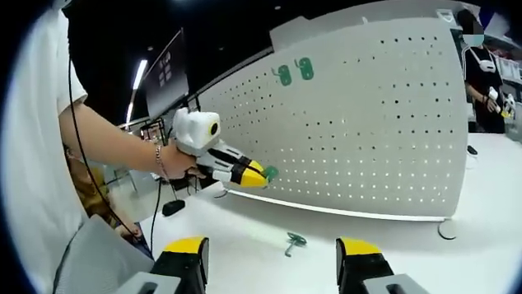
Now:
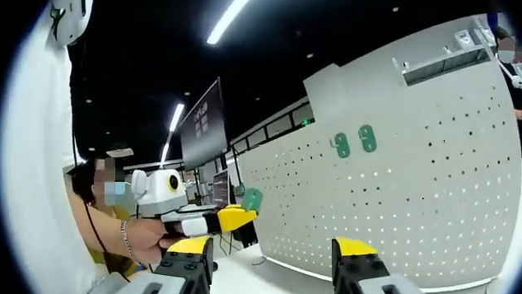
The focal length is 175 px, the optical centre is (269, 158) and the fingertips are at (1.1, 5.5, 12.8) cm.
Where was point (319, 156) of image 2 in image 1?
[264, 87]
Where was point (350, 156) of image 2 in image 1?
[291, 84]
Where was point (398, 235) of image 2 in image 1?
[352, 167]
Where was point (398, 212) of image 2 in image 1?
[349, 144]
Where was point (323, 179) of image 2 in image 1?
[269, 107]
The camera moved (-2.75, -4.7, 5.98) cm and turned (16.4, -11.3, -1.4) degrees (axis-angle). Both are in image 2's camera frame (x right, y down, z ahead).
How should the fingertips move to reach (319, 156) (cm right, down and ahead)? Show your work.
Same point in image 1: (264, 87)
Lens distortion: small
With the camera's turn undone = (264, 87) rotated by (-16.4, 11.3, 1.4) degrees = (299, 140)
Shift in x = 299 − 319 = -20 px
Pixels from centre = 299 − 269 = 30 px
Depth = (focal length × move right − pixels from centre × move ahead) / shift = (175 × (-2.75) − 30 × 5.98) / (-20) = (-481.25 − 179.4) / (-20) = -660.65 / (-20) = 33.0 cm
Right of the camera ≈ 9.6 cm
Down from the camera ≈ -0.3 cm
From the fingertips = (right, down, depth) − fingertips = (9.6, -0.3, 33.0) − (1.1, 5.5, 12.8) = (8.5, -5.8, 20.2) cm
Would the fingertips close on that exact spot? no
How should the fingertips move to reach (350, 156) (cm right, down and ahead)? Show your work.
Same point in image 1: (291, 84)
Lens distortion: too large to triangulate
Depth by eye ≈ 28.4 cm
Right of the camera ≈ 14.2 cm
Down from the camera ≈ -0.4 cm
From the fingertips = (right, down, depth) − fingertips = (14.2, -0.4, 28.4) − (1.1, 5.5, 12.8) = (13.1, -5.9, 15.6) cm
Would the fingertips close on that exact spot? no
